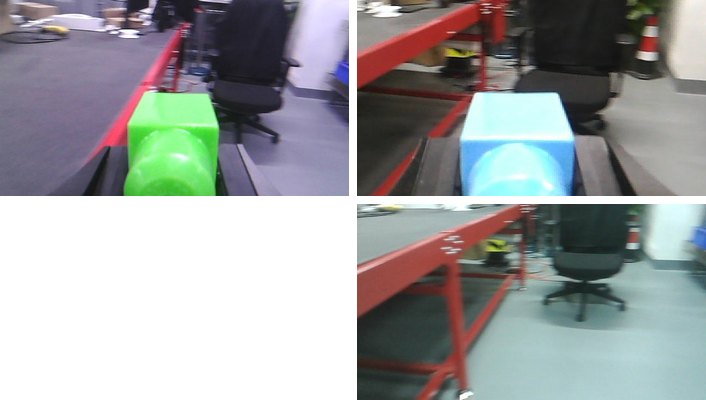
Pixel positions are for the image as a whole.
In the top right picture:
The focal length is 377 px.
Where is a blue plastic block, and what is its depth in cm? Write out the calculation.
Position in the image: (517, 135)
Endpoints: (461, 174), (573, 173)
Size in pixels = √((573 − 461)² + (174 − 173)²) = 112 px
Real size ≈ 2.9 cm
Distance = focal length × real size ÷ size in pixels = 377 × 2.9 ÷ 112 = 9.8 cm
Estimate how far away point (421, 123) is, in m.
2.36
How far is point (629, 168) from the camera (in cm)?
9.3
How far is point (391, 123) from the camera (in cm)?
237.2
